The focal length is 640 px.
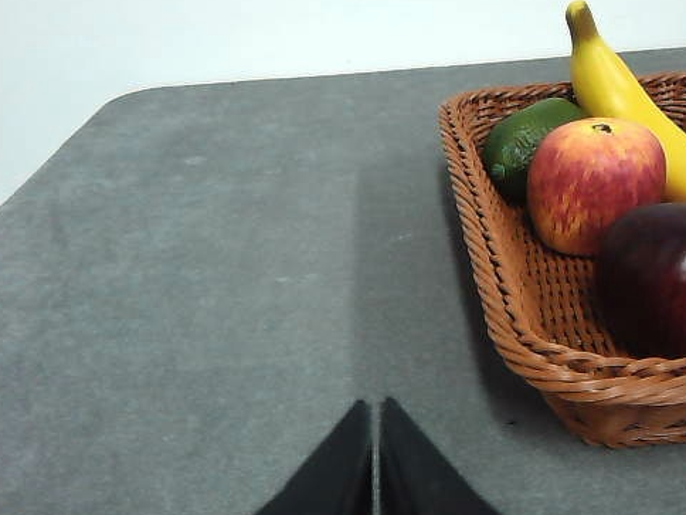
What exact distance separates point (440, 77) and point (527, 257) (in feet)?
1.242

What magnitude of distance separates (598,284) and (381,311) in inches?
4.36

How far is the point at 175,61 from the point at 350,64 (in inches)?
7.41

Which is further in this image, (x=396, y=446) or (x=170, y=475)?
(x=170, y=475)

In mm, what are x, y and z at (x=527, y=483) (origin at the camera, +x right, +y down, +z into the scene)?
(71, 86, 243)

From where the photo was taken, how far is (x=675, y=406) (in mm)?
222

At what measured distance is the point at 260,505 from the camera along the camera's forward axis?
0.248 meters

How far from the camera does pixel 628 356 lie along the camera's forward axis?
0.928 feet

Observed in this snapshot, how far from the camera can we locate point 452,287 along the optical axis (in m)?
0.354

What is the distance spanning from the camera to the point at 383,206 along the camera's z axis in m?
0.442

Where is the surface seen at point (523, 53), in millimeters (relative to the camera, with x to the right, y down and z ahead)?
(199, -225, 703)

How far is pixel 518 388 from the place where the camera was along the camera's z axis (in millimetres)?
284

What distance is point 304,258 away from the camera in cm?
39.4

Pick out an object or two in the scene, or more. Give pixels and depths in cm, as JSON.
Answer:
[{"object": "banana", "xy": [679, 155], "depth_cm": 34.8}, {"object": "red-orange fruit", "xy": [595, 185], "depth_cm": 30.9}, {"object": "wicker basket", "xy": [649, 399], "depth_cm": 19.9}]

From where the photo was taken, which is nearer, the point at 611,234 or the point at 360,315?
the point at 611,234

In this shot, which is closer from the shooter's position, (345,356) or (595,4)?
(345,356)

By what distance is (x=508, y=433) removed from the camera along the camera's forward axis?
263 mm

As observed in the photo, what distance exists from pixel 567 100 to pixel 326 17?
0.338m
